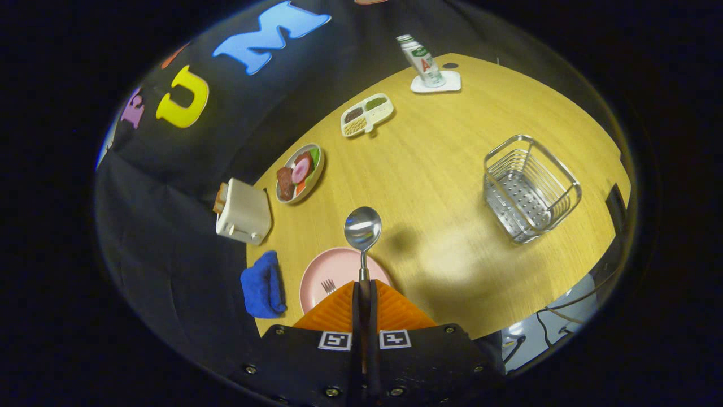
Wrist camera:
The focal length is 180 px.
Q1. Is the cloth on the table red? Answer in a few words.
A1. No, it's blue.

Q2. In three-dimensional space, how far apart are the pink plate at (325, 271) and the toaster at (242, 214) (centimeters)? Digits only.
A2. 31.1

Q3. Is the wooden table at (430, 164) set back farther from the camera than the surface at (383, 306)? (Y/N)
A3. Y.

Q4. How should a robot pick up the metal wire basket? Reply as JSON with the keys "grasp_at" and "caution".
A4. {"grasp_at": "the raised handle", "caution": "lift it slowly and keep it level"}

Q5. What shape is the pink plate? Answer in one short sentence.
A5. The pink plate is round.

Q6. Is the toaster at (242, 214) nearer the camera than the blue cloth at (262, 285) is? (Y/N)
A6. N.

